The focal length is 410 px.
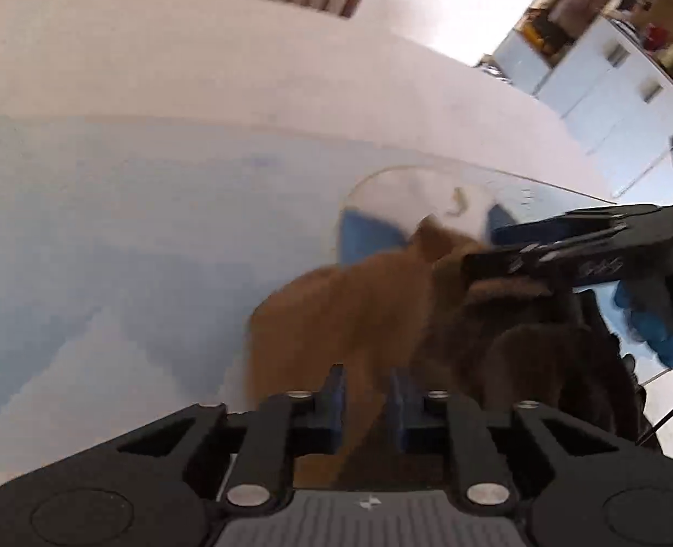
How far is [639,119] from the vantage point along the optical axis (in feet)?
5.293

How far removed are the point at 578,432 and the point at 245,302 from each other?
17.0 cm

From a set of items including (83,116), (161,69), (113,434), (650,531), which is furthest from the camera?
(161,69)

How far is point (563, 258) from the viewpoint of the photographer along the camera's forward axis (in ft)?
0.584

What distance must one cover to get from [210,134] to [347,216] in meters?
0.111

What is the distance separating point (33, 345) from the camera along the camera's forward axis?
15.1cm

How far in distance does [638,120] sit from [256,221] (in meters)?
2.285

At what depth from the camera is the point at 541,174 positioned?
0.426 m

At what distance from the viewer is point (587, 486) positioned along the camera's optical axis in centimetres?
5.1

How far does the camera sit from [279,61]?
338mm

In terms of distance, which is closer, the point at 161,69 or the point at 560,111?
the point at 161,69

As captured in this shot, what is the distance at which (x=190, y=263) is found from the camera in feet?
0.679

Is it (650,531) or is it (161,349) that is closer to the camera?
(650,531)

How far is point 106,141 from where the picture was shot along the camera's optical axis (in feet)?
0.735

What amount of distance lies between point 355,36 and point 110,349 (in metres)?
0.427

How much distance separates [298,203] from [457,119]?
0.246m

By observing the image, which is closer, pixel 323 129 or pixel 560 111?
pixel 323 129

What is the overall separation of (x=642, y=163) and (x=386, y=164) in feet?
6.860

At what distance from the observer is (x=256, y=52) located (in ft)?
1.095

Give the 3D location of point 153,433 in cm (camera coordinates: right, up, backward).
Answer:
(-3.9, -3.3, -7.6)

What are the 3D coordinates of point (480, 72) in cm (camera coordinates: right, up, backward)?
(20.7, 30.0, -52.8)

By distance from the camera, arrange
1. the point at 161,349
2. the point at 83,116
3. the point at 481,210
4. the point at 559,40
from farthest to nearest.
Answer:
the point at 559,40, the point at 481,210, the point at 83,116, the point at 161,349

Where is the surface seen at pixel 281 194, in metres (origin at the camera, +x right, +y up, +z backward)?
(-0.035, 0.050, -0.256)
